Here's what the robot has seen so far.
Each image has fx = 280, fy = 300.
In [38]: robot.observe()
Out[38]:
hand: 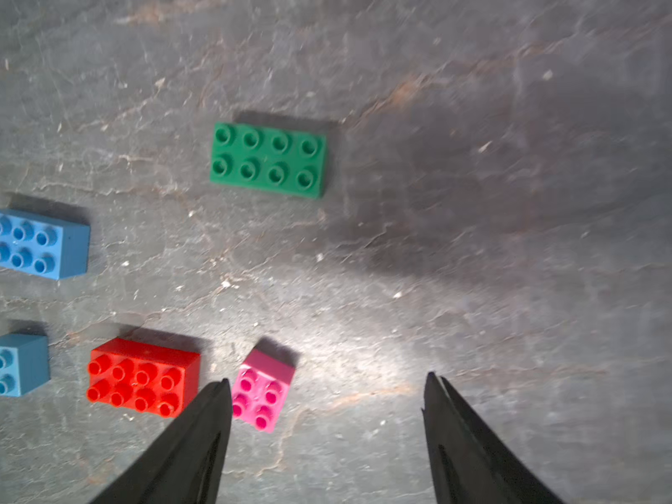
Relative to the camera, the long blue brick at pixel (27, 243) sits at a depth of 6.6 inches.
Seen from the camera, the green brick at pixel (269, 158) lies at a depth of 6.1 inches.
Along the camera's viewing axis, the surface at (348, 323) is 7.1 inches out.
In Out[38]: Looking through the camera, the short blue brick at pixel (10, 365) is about 7.0 inches away.
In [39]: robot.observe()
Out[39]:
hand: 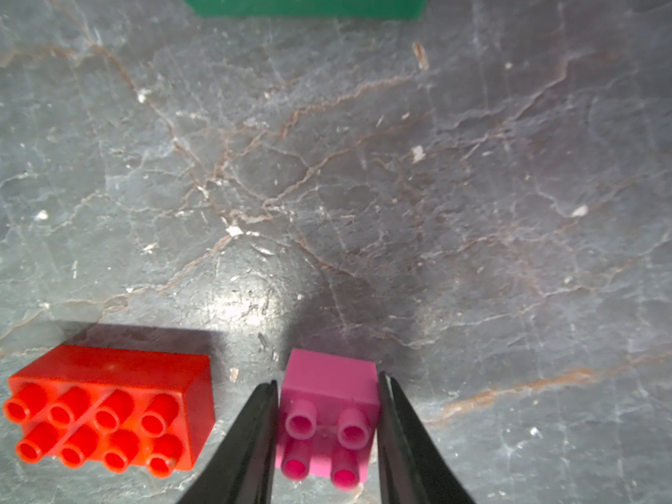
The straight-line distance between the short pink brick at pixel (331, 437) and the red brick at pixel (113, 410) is 2.8 inches.
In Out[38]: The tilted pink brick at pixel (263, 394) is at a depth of 6.5 inches.
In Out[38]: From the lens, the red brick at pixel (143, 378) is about 6.8 inches away.
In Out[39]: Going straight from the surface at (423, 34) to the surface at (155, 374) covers 5.3 inches.
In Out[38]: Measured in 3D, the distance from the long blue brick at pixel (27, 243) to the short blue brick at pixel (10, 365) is 3.1 inches.
